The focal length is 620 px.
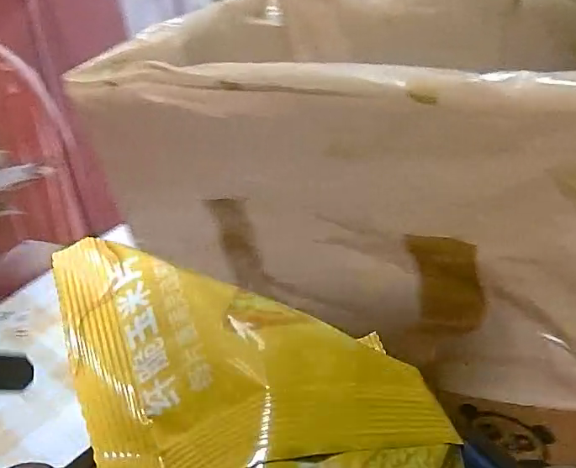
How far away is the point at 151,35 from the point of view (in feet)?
1.190

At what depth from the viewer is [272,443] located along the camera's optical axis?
0.104 m

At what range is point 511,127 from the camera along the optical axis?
172 millimetres

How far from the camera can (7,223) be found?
0.619m

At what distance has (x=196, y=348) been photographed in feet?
0.387

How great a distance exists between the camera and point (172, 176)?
301 millimetres

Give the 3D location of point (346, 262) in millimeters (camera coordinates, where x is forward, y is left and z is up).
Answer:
(254, -24, -11)

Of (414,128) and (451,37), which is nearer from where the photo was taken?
(414,128)

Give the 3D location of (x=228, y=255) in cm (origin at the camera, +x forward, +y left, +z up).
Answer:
(30.9, 2.9, -1.0)

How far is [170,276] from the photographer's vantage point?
130 mm

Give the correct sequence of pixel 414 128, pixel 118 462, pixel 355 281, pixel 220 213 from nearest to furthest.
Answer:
pixel 118 462, pixel 414 128, pixel 355 281, pixel 220 213

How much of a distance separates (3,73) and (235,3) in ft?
0.997

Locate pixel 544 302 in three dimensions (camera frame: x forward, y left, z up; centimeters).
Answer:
(20.0, -8.7, -2.2)

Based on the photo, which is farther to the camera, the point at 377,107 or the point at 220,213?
the point at 220,213

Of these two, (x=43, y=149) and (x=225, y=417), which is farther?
(x=43, y=149)

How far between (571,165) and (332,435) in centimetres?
10.9

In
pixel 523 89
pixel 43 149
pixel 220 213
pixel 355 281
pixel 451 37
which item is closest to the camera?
pixel 523 89

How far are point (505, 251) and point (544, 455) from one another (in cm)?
10.9

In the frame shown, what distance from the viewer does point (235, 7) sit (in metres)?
0.406

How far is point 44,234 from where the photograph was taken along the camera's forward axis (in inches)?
25.73

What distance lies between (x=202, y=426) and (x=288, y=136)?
14.6 cm

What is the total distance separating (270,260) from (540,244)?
132mm

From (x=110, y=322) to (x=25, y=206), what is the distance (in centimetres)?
56.5
